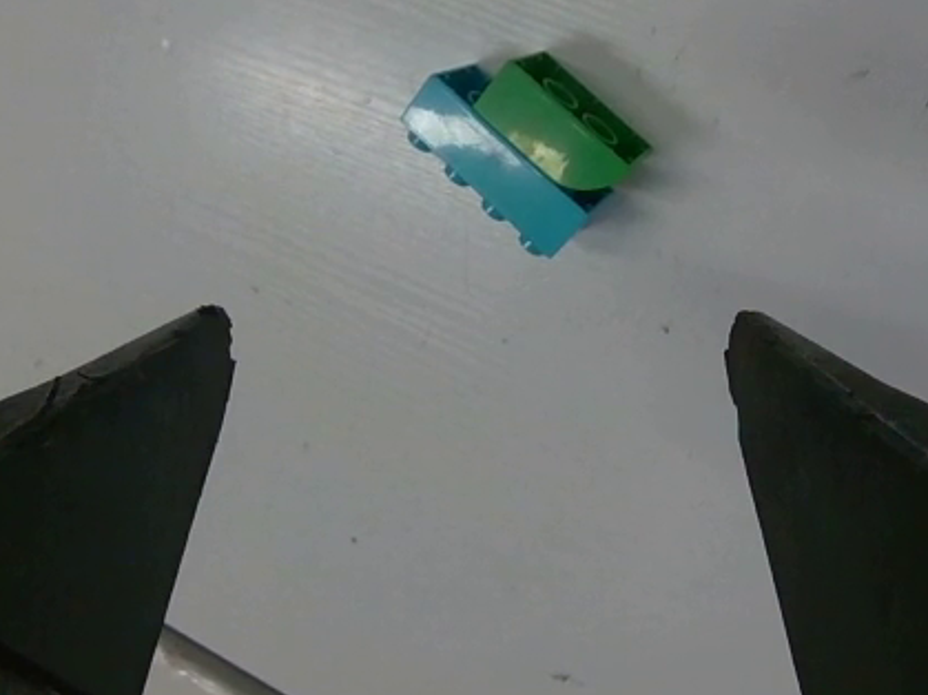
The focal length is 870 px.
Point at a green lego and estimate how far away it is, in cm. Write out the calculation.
Position in the image: (537, 105)
Edge pixels: (499, 70), (621, 181)
Size in the image = sqrt((621 - 499)**2 + (181 - 70)**2) = 165 px
Physical size ~ 4.7 cm
Depth = focal length * physical size / size in the image = 870 * 4.7 / 165 = 24.8 cm
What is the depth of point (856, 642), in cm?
9.5
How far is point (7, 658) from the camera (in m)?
0.09
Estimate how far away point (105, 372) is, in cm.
11.1
